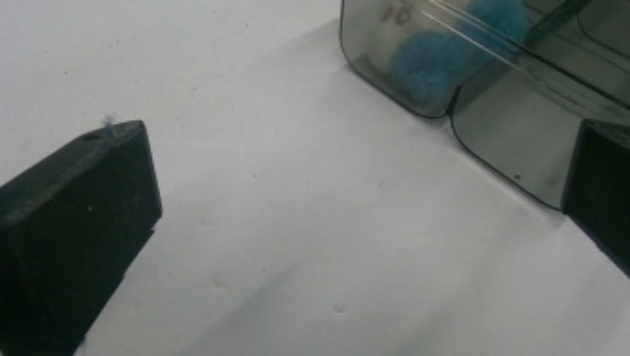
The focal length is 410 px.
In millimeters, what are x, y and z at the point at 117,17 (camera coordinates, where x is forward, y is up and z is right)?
(198, 77, -94)

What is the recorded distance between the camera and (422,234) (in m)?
0.139

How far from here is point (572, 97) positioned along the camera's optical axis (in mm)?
115

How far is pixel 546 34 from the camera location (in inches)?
7.63

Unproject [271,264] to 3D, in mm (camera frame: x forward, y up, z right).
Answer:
(130, -27, -13)

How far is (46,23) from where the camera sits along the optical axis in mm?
192

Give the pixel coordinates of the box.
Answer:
(542,57)

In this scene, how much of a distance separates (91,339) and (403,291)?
0.089 meters

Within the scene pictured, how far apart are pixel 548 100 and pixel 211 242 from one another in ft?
0.377

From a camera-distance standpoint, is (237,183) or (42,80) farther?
(42,80)

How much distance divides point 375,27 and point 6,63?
153 millimetres

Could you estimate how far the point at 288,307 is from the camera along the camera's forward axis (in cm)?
12.2

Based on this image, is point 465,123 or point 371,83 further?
point 371,83

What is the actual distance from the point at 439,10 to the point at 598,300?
110 millimetres

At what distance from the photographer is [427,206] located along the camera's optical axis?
5.73 inches

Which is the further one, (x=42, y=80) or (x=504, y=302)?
(x=42, y=80)

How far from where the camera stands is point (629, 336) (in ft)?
0.403

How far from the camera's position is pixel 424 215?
0.470ft
